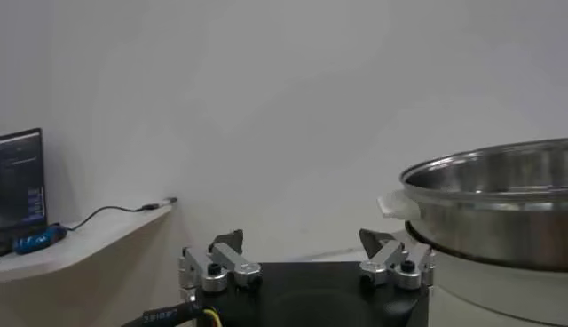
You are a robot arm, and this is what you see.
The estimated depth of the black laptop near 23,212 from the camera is 0.692 m.
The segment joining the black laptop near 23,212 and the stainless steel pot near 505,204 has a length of 0.937 m.
